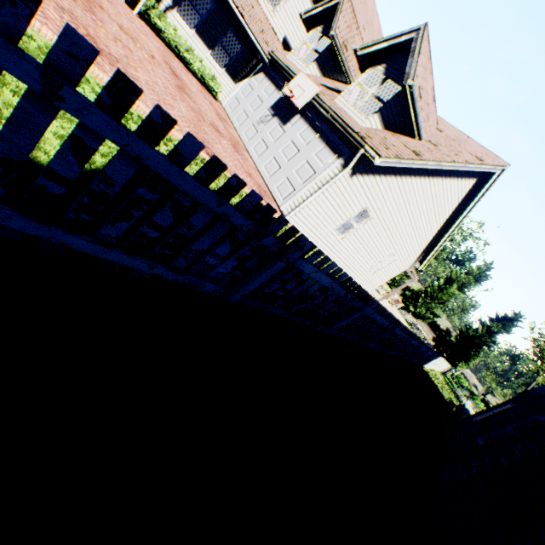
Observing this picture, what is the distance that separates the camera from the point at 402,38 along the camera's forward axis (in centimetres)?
897

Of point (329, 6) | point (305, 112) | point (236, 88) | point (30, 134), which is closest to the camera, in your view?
point (30, 134)

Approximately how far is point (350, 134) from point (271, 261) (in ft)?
25.7

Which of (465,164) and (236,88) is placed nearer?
(465,164)

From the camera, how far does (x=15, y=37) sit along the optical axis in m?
1.06

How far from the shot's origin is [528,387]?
46.4 m

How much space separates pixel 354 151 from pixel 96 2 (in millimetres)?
8228

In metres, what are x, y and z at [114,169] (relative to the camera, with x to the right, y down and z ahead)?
(-0.91, -0.60, 1.57)

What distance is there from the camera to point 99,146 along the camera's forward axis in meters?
1.46

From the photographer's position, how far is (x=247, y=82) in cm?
1423

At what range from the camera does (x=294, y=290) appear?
3520 millimetres

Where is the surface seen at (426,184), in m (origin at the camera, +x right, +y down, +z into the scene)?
(6.08, -3.48, 10.77)

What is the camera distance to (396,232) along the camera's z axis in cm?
1291

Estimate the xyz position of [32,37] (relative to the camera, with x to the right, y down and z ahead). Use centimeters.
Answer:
(-314, -308, 357)

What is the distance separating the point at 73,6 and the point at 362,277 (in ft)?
48.0

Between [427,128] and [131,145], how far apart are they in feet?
39.7

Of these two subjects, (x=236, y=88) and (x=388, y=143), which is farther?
(x=236, y=88)

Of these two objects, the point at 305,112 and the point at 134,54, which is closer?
the point at 134,54

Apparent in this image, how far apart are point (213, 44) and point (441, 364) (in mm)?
27682

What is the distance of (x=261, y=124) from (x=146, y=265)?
1217cm

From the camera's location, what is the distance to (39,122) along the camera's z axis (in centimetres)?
129

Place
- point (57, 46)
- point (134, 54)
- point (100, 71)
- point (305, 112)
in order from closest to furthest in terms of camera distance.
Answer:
1. point (57, 46)
2. point (100, 71)
3. point (134, 54)
4. point (305, 112)

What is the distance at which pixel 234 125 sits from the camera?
13.6m
